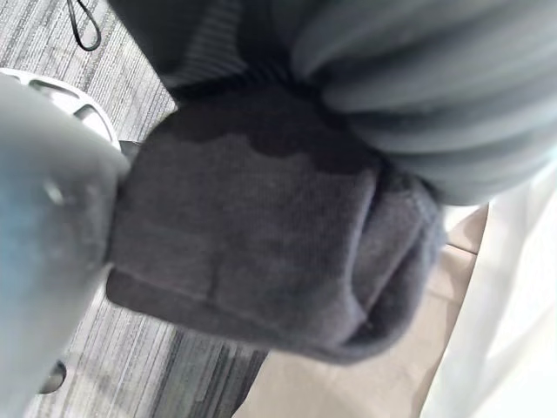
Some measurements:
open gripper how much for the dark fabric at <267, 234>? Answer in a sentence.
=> The estimated width of the dark fabric at <267, 234> is 8.8 centimetres.
